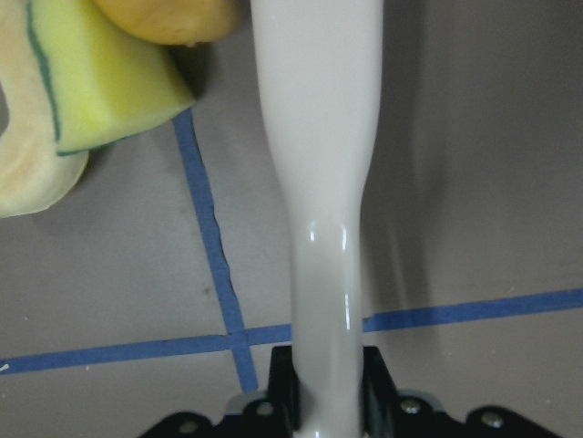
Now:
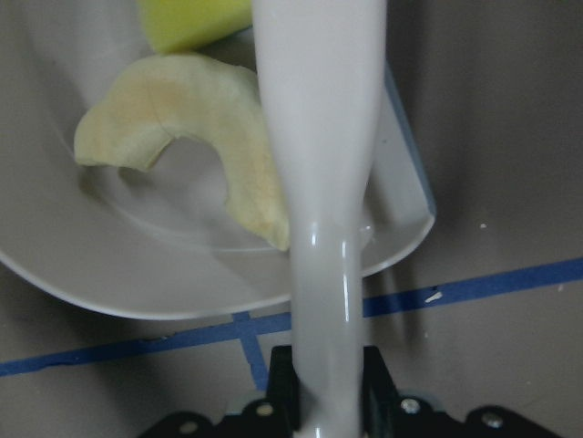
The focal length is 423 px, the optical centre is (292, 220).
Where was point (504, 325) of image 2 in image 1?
[57, 390]
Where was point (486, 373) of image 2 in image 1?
[53, 425]
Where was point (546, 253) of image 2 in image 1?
[74, 341]
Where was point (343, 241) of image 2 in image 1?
moved
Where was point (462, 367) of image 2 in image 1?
[35, 419]
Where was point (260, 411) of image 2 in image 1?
on the gripper
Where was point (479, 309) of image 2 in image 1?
[38, 378]
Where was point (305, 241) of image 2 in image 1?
moved
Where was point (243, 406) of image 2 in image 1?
on the gripper
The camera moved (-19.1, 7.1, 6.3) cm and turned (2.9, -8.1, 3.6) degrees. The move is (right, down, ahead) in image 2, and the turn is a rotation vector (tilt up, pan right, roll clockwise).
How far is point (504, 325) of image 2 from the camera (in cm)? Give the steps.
Match in image 1: (57, 390)
Lens distortion: small
With the camera's turn undone = (57, 390) rotated by (-2.9, 8.1, -3.6) degrees = (137, 416)
Disparity in x = 137 - 504 = -367 px
Pixels from centre = 137 - 292 = -155 px
Depth = (focal length * move right - pixels from centre * move ahead) / disparity = (423 * (-19.1) - (-155) * 6.3) / (-367) = (-8079.3 - (-976.5)) / (-367) = -7102.8 / (-367) = 19.4 cm
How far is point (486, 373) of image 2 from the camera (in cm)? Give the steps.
Match in image 1: (53, 425)
Lens distortion: small
With the camera's turn undone = (53, 425) rotated by (-2.9, 8.1, -3.6) degrees = (135, 450)
Disparity in x = 135 - 486 = -351 px
Pixels from centre = 135 - 292 = -157 px
Depth = (focal length * move right - pixels from centre * move ahead) / disparity = (423 * (-19.1) - (-157) * 6.3) / (-351) = (-8079.3 - (-989.1)) / (-351) = -7090.2 / (-351) = 20.2 cm
